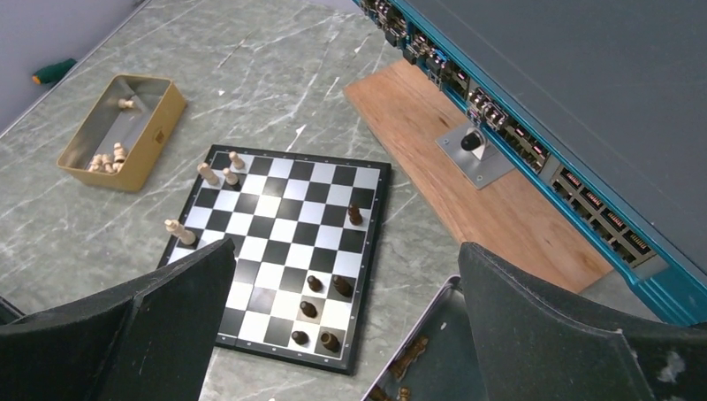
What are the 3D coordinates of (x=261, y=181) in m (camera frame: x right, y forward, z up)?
(-0.134, 0.558, 0.027)

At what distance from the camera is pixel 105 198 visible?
601 millimetres

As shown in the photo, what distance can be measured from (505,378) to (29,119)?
0.900 metres

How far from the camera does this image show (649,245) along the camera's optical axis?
16.7 cm

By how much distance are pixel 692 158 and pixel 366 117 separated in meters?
0.454

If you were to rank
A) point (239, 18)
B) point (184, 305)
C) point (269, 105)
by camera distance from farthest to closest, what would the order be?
point (239, 18), point (269, 105), point (184, 305)

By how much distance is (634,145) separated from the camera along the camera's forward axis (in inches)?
7.28

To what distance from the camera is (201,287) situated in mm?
116

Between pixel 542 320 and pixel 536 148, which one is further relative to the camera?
pixel 536 148

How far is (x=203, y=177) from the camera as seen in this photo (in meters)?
0.574

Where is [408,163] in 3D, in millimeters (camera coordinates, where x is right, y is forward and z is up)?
(79, 545, 53)

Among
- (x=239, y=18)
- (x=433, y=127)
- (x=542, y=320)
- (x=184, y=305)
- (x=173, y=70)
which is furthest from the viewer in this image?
(x=239, y=18)

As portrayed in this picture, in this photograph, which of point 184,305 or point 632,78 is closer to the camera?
point 184,305

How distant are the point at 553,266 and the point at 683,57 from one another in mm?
298

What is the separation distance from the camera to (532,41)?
225mm

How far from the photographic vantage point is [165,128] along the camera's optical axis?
0.631m

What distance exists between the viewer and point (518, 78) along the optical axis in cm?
21.3

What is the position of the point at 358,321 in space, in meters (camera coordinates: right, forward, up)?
(0.006, 0.452, -0.142)

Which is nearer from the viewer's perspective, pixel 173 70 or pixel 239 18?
pixel 173 70

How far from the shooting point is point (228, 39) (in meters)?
0.743

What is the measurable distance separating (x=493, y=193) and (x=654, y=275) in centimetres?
34.0

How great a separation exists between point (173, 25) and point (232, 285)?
59.4 centimetres

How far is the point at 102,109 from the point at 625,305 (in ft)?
2.673
